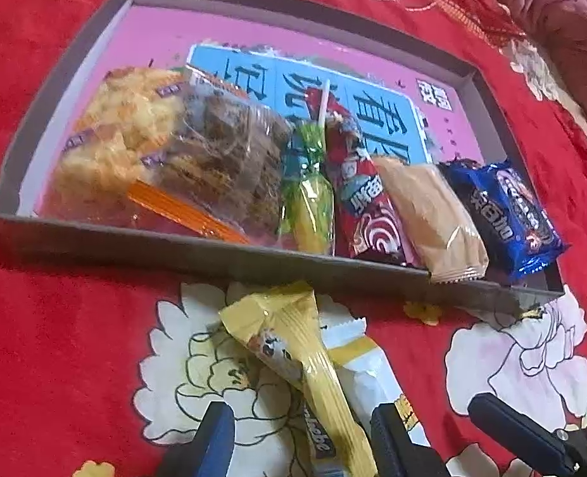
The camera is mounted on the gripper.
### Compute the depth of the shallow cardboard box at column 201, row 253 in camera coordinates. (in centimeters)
about 14.4 cm

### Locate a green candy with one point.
column 308, row 196

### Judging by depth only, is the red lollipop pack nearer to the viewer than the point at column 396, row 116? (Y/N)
Y

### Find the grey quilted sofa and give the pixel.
I can't tell, because I don't see any grey quilted sofa.

